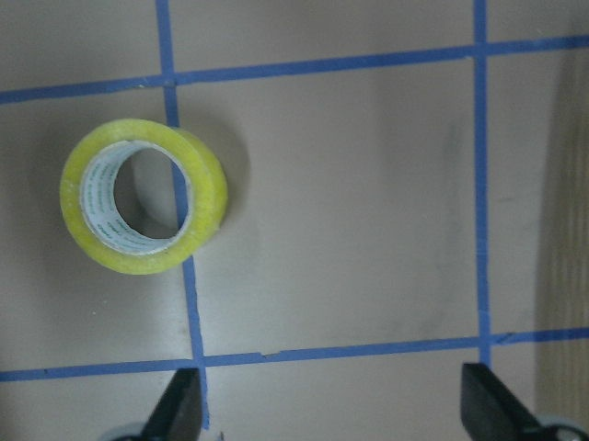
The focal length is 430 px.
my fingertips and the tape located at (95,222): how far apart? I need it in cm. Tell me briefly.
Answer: About 22.5cm.
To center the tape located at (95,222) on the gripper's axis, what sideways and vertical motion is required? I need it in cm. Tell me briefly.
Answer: It's 15.9cm left and 4.1cm up in the gripper's frame.
